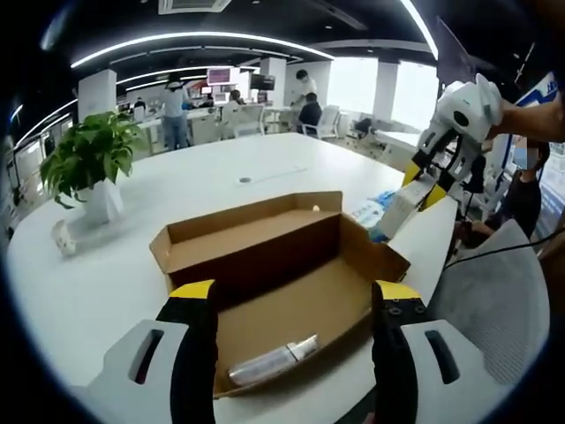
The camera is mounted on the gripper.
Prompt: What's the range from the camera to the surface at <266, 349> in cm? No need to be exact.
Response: about 19 cm

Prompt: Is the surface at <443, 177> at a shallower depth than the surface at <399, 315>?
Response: no

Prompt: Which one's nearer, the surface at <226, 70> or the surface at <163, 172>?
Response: the surface at <163, 172>

